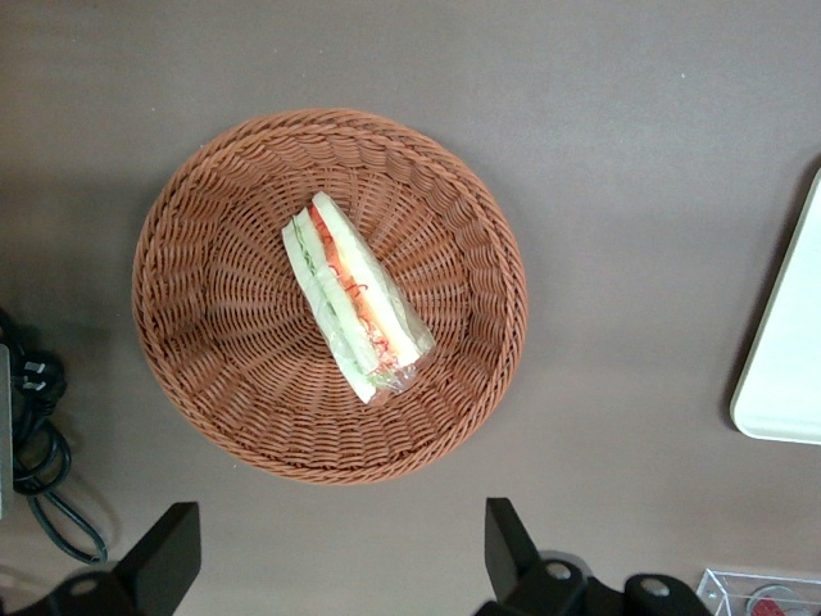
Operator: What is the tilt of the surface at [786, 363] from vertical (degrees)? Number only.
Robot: 88
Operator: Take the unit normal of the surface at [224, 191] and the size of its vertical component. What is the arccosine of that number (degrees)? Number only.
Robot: 61
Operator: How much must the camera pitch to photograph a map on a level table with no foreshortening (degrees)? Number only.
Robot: 18
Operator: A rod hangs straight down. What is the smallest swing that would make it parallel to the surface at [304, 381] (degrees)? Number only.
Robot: 86
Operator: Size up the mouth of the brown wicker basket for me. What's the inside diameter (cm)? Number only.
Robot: 27.1
